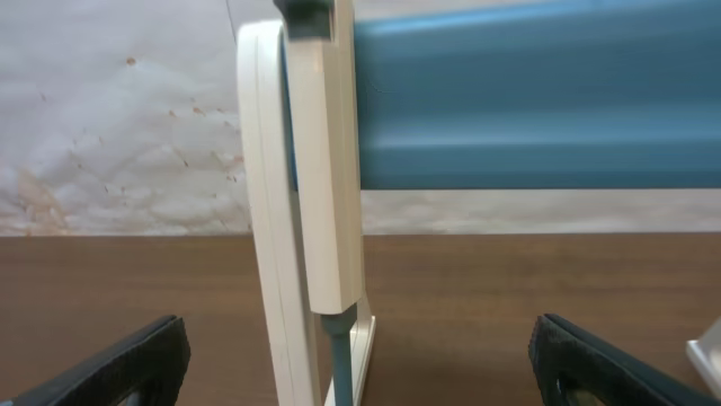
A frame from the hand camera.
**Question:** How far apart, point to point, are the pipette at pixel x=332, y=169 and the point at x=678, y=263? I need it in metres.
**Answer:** 0.412 metres.

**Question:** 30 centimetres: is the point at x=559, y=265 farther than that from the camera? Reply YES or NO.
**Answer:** YES.

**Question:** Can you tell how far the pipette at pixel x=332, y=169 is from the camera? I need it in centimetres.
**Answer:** 13.3 centimetres.

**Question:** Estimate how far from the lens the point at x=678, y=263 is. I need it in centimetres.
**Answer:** 36.8 centimetres.

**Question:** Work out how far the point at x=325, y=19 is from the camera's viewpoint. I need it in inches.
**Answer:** 4.6 inches.

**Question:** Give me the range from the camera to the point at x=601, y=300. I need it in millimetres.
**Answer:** 342 millimetres.

